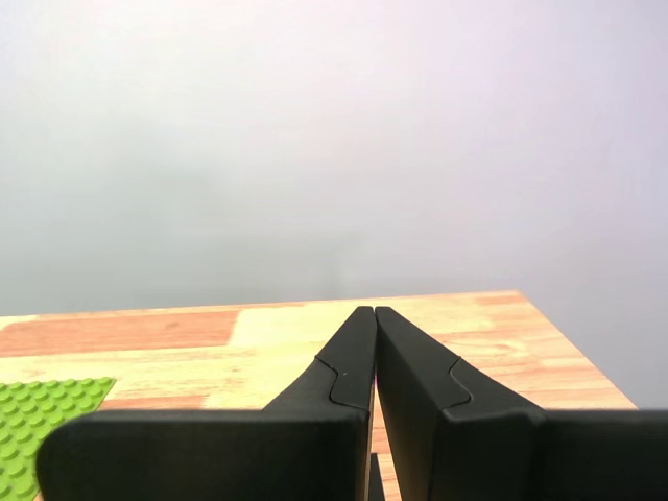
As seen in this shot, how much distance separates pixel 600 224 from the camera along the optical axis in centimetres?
105.6

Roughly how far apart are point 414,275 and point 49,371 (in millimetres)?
845

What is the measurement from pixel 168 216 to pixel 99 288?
0.934ft

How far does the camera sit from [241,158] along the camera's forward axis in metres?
0.974

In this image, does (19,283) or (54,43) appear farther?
(19,283)

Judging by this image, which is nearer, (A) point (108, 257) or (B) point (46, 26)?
(B) point (46, 26)

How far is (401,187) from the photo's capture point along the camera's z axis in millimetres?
1012

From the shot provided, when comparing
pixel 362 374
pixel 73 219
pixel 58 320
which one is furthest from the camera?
pixel 73 219

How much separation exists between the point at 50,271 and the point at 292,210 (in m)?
0.649

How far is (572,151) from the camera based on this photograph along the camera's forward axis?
0.990 metres

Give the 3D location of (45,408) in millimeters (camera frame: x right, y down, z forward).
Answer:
(-261, 140, 360)

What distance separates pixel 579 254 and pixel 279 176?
31.82 inches

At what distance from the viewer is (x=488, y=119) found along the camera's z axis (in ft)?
3.146

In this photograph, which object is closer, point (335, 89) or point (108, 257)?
point (335, 89)

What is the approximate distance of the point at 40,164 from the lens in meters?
0.958

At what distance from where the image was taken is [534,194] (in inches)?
40.35

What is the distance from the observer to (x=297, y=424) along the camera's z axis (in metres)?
0.034

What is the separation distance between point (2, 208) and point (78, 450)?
124.9 centimetres

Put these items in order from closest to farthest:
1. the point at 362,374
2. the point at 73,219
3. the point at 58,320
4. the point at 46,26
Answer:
the point at 362,374 → the point at 58,320 → the point at 46,26 → the point at 73,219

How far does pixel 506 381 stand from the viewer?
1.236 feet

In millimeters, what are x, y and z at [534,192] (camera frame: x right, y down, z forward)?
(484, -144, 1023)

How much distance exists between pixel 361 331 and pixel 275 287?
103.1cm

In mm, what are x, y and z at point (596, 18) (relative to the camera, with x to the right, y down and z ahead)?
(558, -507, 891)
